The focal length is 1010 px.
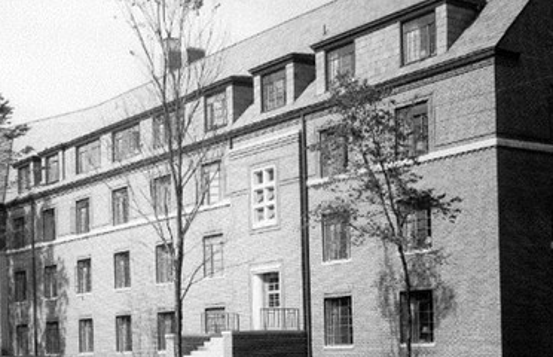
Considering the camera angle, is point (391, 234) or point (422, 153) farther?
point (422, 153)

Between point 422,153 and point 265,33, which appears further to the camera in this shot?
point 265,33

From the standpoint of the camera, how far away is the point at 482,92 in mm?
31790

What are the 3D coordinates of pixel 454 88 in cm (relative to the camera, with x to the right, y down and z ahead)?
(558, -281, 3271)

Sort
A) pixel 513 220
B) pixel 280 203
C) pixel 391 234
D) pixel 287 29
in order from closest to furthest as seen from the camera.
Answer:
pixel 391 234 → pixel 513 220 → pixel 280 203 → pixel 287 29

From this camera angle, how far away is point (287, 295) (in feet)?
123

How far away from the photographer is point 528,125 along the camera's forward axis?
3237 centimetres

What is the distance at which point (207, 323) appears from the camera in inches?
1666

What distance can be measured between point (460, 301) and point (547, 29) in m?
9.18

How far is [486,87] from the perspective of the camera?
104ft

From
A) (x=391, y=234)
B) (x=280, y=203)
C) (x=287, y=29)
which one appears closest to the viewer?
(x=391, y=234)

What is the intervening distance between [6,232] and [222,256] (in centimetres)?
2028

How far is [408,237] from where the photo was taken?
108 feet

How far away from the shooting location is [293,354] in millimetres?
36256

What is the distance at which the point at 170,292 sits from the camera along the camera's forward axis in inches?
1762

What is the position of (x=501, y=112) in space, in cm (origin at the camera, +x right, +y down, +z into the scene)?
(683, -199, 3162)

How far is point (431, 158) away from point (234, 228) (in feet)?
34.1

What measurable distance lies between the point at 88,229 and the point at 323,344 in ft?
62.8

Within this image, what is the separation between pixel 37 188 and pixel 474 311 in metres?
31.3

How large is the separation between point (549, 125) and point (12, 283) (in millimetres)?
34054

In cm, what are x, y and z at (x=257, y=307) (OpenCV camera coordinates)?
(-72, 497, 3892)

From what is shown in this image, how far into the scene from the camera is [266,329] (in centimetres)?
3712
